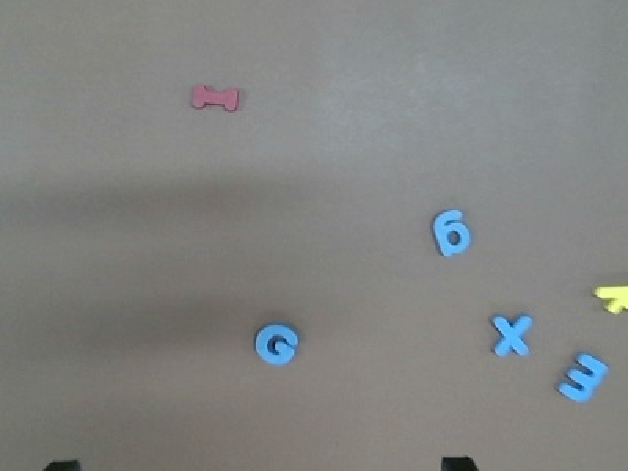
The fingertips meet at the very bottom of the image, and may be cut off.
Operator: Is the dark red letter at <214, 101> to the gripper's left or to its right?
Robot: Left
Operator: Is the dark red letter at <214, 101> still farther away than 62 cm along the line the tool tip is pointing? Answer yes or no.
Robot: No
